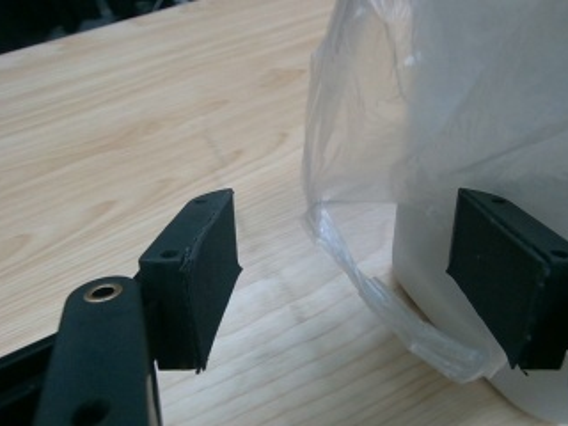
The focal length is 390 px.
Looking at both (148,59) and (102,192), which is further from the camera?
(148,59)

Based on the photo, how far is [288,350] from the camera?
170 millimetres

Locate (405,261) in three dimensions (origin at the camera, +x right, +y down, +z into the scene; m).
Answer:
(0.056, 0.022, 0.171)

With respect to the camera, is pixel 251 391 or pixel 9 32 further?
pixel 9 32

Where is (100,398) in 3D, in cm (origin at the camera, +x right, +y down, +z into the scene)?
(-2.3, 2.4, 5.1)

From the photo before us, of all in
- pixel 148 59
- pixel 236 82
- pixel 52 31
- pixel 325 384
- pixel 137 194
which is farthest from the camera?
pixel 52 31

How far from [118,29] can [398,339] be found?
0.381 metres

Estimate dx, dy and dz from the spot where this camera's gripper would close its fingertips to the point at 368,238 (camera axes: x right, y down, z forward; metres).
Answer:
(0.026, 0.007, 0.090)

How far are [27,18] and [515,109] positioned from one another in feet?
7.120

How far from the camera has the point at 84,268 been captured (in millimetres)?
210

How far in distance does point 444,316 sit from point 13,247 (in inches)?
9.04

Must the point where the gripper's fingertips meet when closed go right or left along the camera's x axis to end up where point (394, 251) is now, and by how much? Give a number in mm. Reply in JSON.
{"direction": "right", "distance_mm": 34}

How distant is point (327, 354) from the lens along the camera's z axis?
0.167 metres

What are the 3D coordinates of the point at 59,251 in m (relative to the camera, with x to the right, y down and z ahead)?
(-0.123, 0.021, 0.219)

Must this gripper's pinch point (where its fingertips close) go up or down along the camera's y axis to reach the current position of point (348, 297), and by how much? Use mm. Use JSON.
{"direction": "down", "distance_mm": 34}

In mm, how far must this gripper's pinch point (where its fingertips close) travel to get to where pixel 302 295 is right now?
82

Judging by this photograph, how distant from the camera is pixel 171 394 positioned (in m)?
0.164

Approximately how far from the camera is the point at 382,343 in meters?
0.166

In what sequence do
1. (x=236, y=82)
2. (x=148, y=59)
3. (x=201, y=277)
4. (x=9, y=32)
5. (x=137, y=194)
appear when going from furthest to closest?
(x=9, y=32) → (x=148, y=59) → (x=236, y=82) → (x=137, y=194) → (x=201, y=277)

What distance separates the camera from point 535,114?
0.306 feet

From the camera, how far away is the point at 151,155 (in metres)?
0.261

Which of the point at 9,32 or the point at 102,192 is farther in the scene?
the point at 9,32

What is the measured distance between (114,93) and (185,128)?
83 millimetres

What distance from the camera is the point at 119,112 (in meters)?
0.294

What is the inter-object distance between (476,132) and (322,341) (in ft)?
0.376

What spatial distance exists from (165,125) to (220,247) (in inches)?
8.21

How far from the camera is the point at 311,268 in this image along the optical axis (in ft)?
0.637
